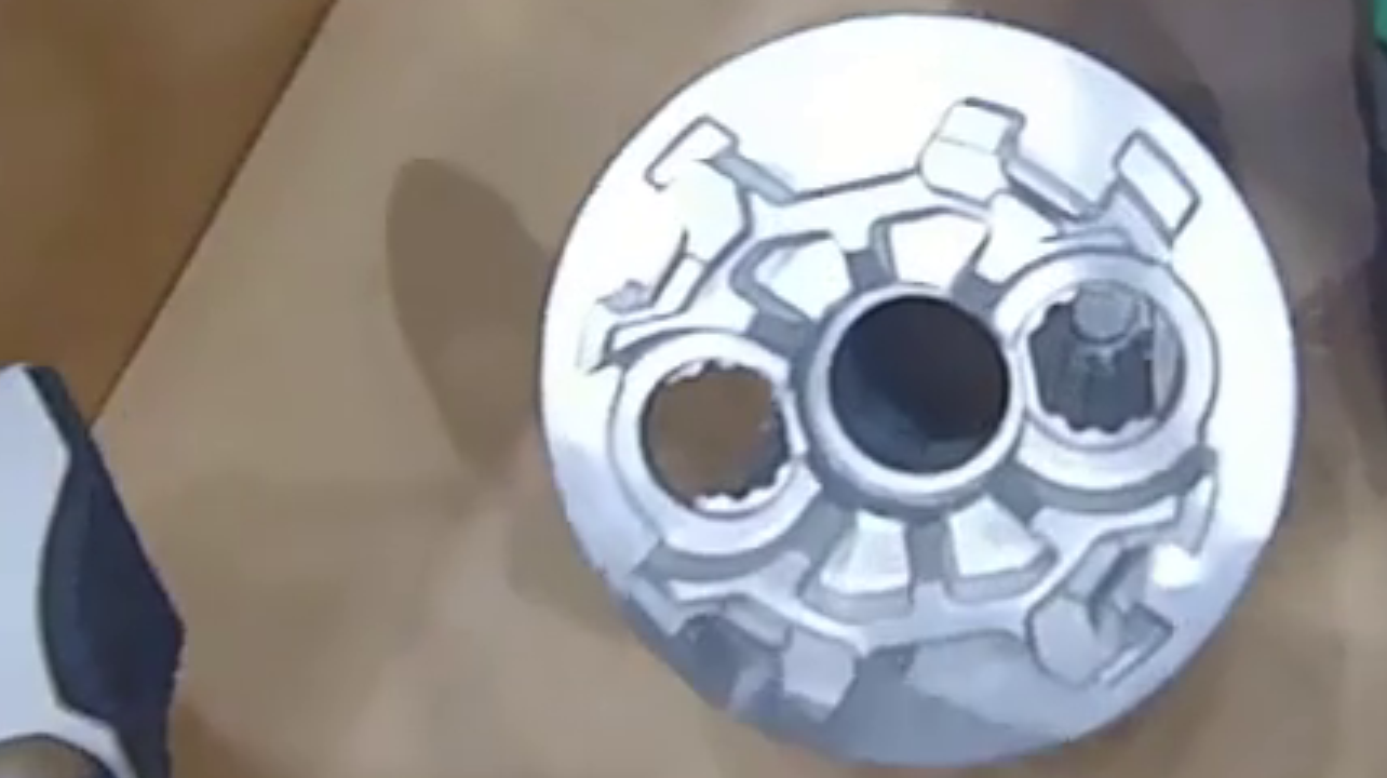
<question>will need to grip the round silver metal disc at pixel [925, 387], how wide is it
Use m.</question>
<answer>about 0.059 m</answer>
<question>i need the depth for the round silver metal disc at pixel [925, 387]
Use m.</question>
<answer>about 0.123 m</answer>
